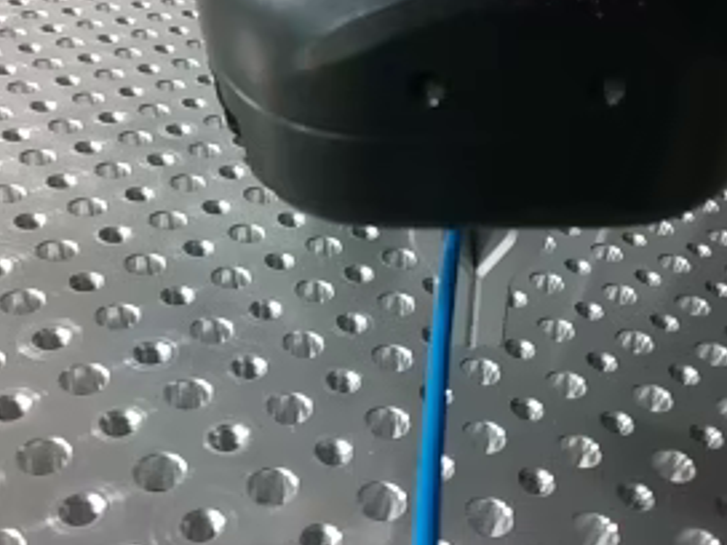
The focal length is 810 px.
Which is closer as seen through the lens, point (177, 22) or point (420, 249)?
point (420, 249)

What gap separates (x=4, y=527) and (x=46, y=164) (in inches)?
4.65

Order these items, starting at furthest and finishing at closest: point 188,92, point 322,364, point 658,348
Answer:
point 188,92 > point 658,348 > point 322,364

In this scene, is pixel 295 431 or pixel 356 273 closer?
pixel 295 431

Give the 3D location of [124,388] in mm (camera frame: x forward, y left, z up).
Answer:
(161, 47, -23)

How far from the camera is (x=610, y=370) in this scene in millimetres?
189

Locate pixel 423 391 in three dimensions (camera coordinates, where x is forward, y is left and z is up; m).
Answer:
(0.174, -0.013, -0.026)

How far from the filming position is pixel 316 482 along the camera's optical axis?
0.149 meters

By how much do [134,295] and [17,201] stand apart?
0.156 ft

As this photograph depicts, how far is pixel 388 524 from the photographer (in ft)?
0.470

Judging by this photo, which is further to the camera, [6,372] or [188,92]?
[188,92]

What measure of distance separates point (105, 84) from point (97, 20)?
2.33 inches

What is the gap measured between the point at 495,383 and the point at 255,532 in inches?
2.56

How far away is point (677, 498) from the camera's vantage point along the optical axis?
15.7cm

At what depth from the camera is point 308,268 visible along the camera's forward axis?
0.667 ft

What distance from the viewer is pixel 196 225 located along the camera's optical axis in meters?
0.212

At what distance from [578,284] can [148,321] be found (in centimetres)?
11.0

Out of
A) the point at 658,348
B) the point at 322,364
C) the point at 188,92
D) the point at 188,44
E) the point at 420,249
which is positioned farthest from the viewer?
the point at 188,44

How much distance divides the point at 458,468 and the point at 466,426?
1.2 cm

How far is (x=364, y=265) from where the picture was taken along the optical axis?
208mm

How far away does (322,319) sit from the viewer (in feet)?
0.615

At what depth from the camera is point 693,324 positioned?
207mm

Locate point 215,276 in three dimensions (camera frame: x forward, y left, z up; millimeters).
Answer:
(196, 35, -1)
